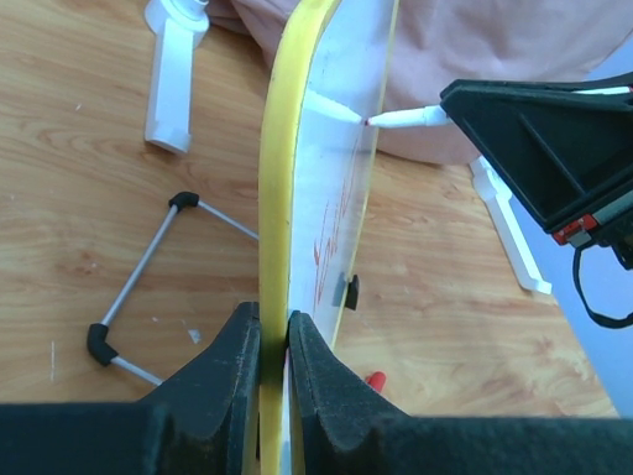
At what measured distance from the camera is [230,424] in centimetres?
6.9

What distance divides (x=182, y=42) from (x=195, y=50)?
39 mm

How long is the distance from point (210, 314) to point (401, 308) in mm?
222

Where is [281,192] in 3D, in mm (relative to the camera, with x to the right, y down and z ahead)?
(-7, -9, 102)

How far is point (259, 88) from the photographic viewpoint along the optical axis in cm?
56.6

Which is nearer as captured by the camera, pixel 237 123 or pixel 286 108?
pixel 286 108

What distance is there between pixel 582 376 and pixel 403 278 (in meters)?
0.337

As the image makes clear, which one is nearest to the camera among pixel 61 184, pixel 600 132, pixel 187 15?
pixel 600 132

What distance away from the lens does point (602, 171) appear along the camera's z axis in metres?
0.261

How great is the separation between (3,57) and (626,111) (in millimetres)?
382

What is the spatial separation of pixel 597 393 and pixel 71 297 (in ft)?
2.238

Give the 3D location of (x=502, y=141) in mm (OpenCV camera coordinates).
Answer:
(89, -46, 267)

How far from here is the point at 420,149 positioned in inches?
26.00

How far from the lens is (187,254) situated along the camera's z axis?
14.93 inches

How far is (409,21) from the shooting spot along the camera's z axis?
0.514 m

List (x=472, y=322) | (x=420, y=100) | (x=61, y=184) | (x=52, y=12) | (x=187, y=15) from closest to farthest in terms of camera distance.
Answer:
(x=61, y=184), (x=52, y=12), (x=187, y=15), (x=420, y=100), (x=472, y=322)

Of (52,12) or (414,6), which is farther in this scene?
(414,6)

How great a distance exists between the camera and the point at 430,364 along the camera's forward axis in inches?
19.94

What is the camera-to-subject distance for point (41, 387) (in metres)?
0.264

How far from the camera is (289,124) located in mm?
97

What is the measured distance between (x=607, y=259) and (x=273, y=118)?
2.777ft

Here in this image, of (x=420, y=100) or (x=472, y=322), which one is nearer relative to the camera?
(x=420, y=100)

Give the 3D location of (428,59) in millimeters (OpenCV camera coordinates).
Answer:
(109, -174, 540)
